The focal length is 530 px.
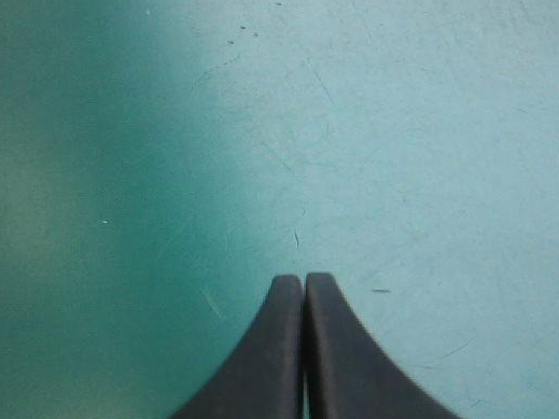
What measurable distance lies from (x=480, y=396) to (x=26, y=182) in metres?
0.27

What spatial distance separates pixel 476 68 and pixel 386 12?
2.72 inches

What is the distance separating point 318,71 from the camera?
0.32 meters

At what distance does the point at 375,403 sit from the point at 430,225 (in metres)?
0.22

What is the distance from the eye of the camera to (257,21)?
13.47 inches

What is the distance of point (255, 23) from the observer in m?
0.34

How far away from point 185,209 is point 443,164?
14.6 cm

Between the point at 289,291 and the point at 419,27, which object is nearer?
the point at 289,291

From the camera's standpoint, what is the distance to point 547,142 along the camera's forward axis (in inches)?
11.55

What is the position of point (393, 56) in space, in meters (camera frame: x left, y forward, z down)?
(-0.071, 0.323, -0.095)

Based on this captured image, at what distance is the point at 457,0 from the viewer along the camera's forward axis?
0.34 metres

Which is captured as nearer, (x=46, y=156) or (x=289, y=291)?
(x=289, y=291)

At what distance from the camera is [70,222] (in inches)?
11.86

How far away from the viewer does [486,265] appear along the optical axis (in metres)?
0.27

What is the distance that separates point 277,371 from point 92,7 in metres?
0.34

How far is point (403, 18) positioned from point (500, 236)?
0.499 ft

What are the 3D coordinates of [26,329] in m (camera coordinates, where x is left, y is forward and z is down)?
(0.128, 0.282, 0.060)

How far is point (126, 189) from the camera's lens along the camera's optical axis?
306 mm

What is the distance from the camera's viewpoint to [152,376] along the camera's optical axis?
0.880 feet

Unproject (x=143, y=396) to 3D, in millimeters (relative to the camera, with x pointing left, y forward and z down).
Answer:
(64, 265, 89)
